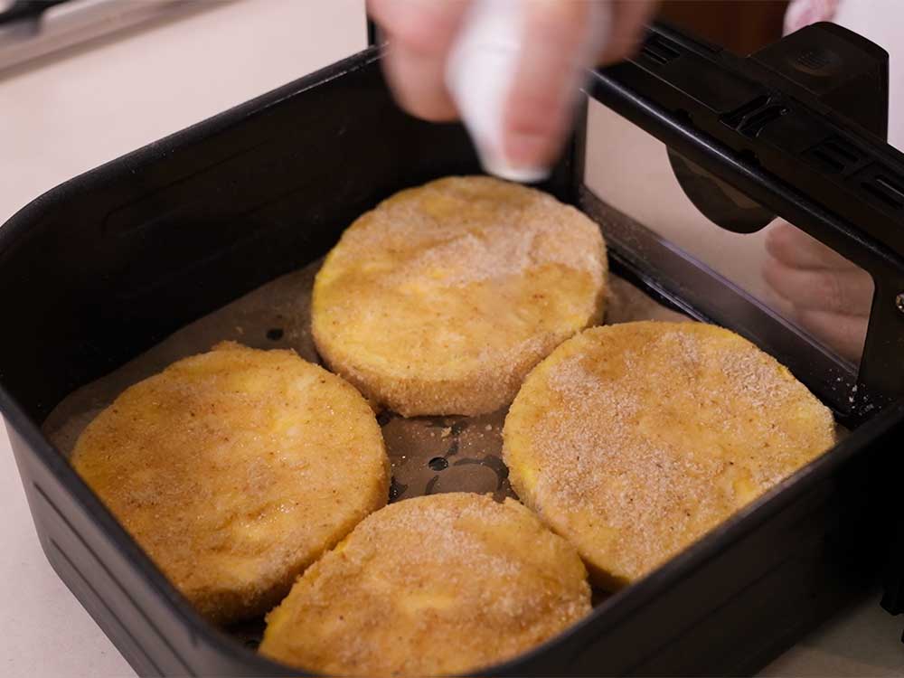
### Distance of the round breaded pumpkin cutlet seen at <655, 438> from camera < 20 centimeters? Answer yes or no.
no

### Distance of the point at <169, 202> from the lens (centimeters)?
59.3 centimeters

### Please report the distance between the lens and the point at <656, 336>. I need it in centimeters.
58.6 centimeters

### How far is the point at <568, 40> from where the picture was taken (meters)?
0.414 meters

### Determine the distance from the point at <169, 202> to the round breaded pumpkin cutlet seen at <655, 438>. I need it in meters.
0.168 meters

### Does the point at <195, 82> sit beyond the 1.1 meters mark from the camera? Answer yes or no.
no

